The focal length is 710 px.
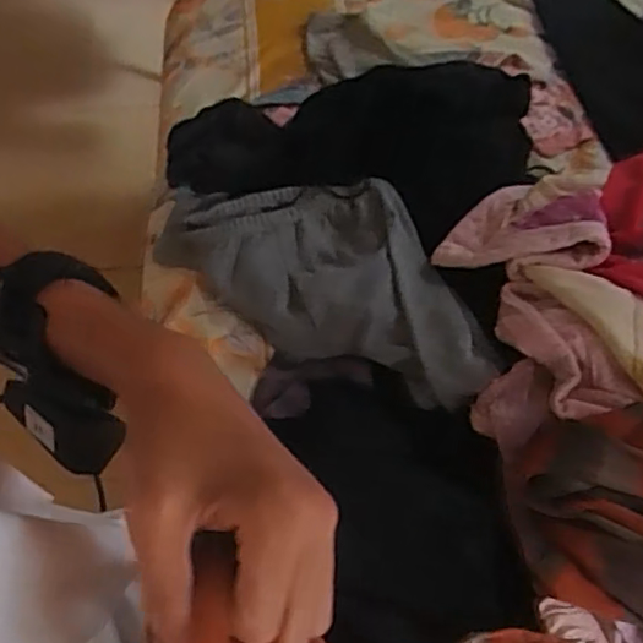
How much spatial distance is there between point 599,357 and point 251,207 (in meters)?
0.535

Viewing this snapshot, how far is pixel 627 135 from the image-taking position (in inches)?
55.43

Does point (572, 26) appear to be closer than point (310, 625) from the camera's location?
No

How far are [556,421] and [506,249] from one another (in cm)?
25.6

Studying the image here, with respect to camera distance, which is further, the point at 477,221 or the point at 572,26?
the point at 572,26

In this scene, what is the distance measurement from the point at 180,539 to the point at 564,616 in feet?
2.156

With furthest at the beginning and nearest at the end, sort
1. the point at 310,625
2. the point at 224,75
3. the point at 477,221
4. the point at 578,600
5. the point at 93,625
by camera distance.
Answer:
the point at 224,75 → the point at 477,221 → the point at 578,600 → the point at 93,625 → the point at 310,625

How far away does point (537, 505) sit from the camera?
2.539 ft

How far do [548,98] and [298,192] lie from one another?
1.689 feet

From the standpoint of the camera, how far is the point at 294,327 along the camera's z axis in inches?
39.46

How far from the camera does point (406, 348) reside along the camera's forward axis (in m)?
0.900

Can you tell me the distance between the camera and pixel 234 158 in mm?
1251

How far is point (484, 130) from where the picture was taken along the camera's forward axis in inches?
46.38

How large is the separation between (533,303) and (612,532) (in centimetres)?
30.5

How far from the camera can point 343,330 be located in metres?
0.969

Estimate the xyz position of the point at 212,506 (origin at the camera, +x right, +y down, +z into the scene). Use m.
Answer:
(-0.038, 0.065, 0.238)

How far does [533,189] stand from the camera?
3.407ft

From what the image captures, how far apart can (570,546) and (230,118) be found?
864 millimetres

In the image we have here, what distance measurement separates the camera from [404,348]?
0.901m

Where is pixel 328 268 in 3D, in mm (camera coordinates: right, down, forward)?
(10, -67, 1023)

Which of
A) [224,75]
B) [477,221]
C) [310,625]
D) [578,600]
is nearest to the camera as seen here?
[310,625]

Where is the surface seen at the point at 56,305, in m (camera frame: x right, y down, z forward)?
(-0.118, -0.005, 0.317)

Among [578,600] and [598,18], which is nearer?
[578,600]
